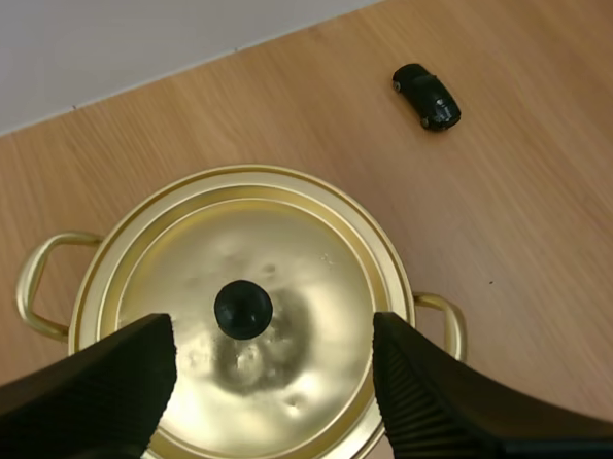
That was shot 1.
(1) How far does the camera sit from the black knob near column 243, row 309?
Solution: It's about 0.177 metres away.
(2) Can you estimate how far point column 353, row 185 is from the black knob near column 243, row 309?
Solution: 0.163 metres or so.
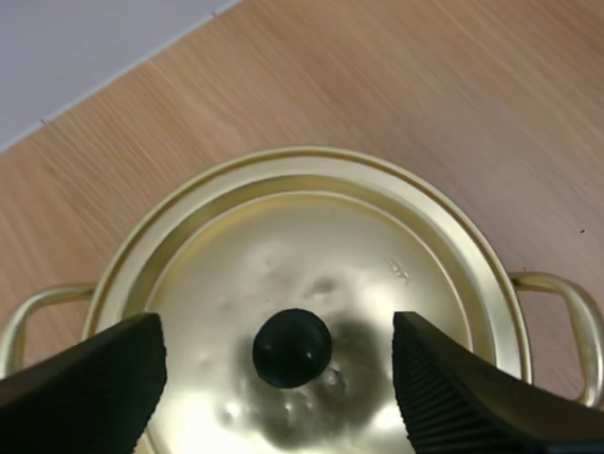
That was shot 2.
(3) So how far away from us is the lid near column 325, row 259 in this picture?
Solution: It's about 0.150 metres away.
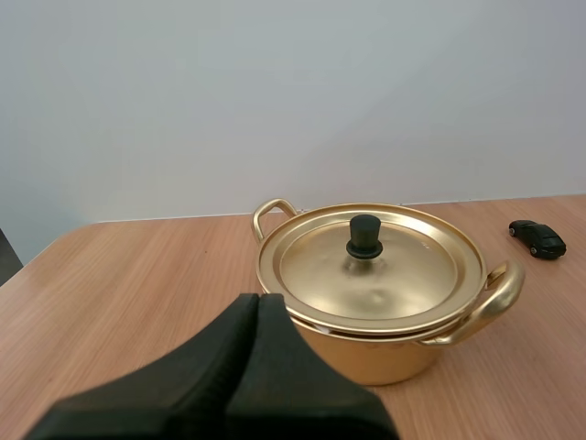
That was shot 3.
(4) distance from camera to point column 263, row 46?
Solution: The camera is 0.403 metres from point column 263, row 46.
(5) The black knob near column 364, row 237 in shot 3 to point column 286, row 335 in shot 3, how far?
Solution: It comes to 0.179 metres.
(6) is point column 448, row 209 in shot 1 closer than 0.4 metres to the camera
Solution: yep
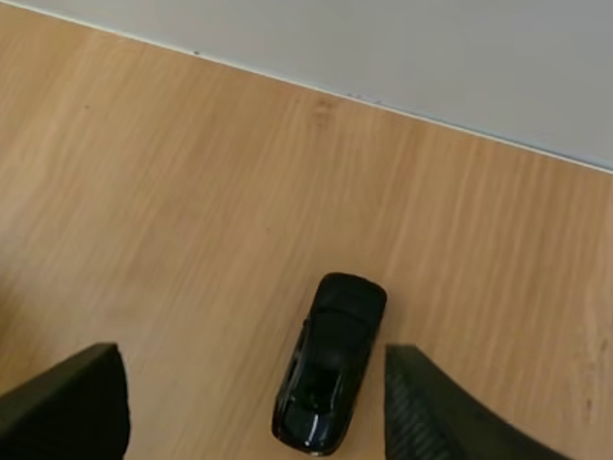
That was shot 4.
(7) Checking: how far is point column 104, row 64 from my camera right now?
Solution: The depth is 0.299 metres.
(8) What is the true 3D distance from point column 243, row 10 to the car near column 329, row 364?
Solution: ~0.146 metres
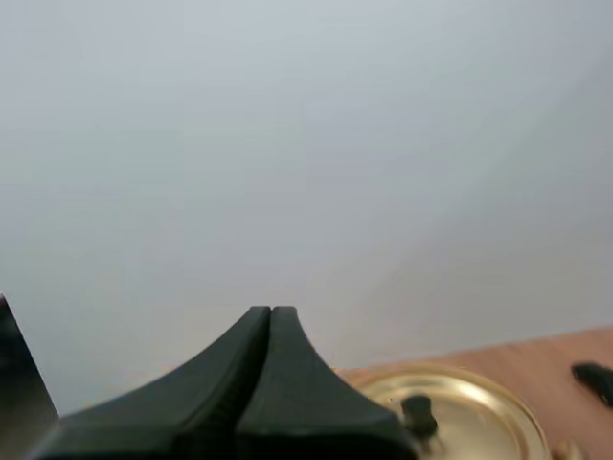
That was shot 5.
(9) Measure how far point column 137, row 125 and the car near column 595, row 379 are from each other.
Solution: They're about 0.581 metres apart.
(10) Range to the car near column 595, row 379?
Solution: It's about 0.377 metres away.
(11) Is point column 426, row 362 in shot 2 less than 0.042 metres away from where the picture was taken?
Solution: nope
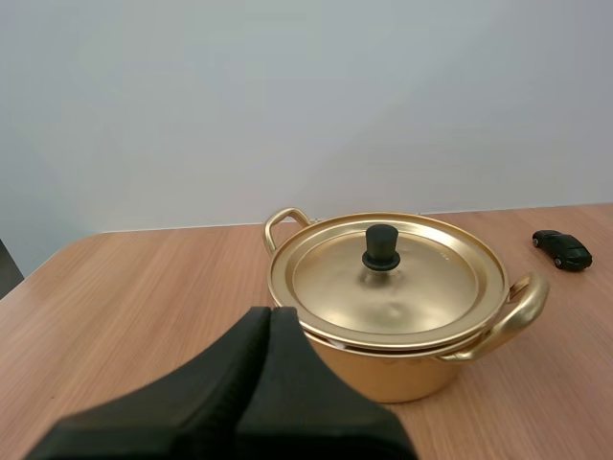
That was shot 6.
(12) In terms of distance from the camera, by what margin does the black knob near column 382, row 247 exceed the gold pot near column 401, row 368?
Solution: Roughly 0.039 metres farther from the camera.
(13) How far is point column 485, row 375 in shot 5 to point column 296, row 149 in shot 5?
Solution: That's roughly 0.356 metres.
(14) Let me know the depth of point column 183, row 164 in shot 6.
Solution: That's 0.472 metres.
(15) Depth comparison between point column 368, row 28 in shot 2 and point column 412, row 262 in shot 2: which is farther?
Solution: Point column 368, row 28 in shot 2, it's more distant.
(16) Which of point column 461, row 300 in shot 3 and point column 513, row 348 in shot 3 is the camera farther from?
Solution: Point column 513, row 348 in shot 3 is further.
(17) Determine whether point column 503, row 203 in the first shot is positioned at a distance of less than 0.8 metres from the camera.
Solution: yep
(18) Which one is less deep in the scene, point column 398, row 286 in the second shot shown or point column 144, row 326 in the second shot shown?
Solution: Point column 144, row 326 in the second shot shown is the nearer one.
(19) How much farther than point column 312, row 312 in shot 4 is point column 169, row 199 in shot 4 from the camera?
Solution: Roughly 0.042 metres.
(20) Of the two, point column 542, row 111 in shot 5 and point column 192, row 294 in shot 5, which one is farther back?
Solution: The more distant is point column 192, row 294 in shot 5.
